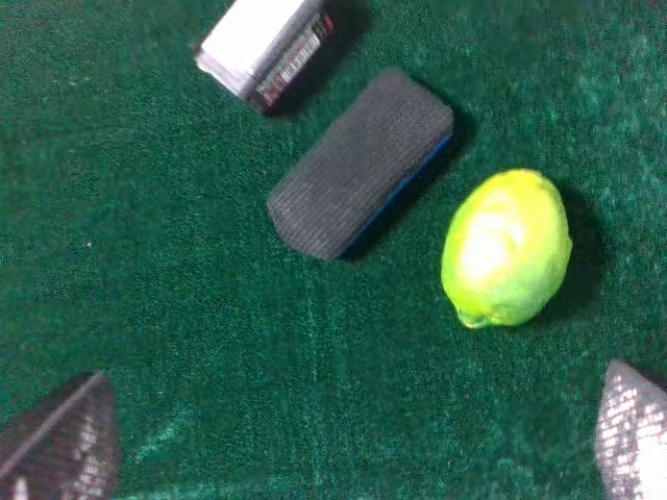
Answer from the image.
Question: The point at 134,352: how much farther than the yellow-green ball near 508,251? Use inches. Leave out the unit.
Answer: 4.0

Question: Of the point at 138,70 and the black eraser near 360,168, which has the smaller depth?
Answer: black eraser near 360,168

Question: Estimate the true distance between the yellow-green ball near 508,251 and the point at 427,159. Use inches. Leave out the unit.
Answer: 3.4

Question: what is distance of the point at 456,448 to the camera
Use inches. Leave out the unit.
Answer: 14.7

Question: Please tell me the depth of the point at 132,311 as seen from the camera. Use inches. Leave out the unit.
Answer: 16.4

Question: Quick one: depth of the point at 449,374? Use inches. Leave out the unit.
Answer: 14.8

